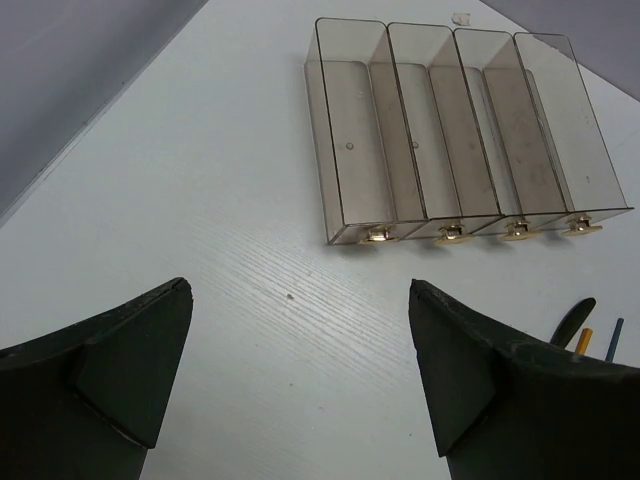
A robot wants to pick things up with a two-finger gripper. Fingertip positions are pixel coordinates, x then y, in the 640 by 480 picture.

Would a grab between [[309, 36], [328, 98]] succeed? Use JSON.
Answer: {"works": false, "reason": "blocked"}

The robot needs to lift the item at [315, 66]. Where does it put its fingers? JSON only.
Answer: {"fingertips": [[306, 83], [329, 81]]}

